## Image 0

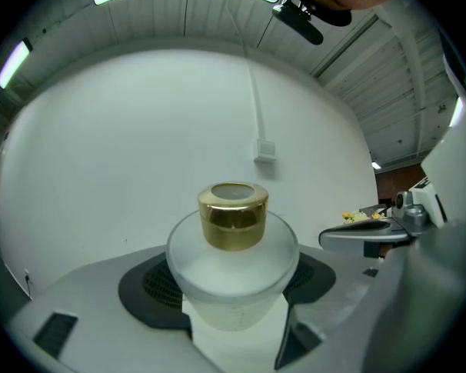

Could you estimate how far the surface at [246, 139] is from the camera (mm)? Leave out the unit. 466
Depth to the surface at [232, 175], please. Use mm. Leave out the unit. 425
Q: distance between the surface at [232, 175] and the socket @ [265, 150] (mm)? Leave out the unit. 163
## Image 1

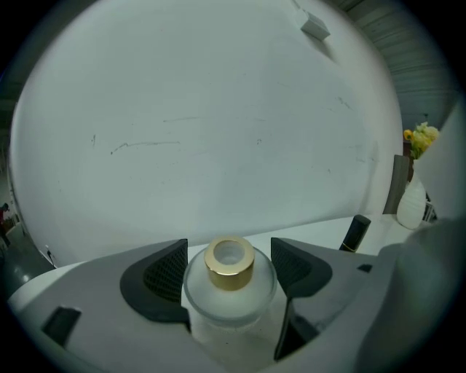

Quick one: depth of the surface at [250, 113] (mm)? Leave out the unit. 152
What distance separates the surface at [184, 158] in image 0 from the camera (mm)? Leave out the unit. 386
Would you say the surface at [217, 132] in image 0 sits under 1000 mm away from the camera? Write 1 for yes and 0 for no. 1
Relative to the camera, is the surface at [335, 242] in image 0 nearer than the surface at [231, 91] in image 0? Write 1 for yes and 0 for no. 1
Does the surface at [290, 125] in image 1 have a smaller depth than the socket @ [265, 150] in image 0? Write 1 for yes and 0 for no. 1
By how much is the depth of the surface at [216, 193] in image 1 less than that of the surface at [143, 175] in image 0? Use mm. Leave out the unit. 161
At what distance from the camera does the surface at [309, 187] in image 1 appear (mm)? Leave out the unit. 206
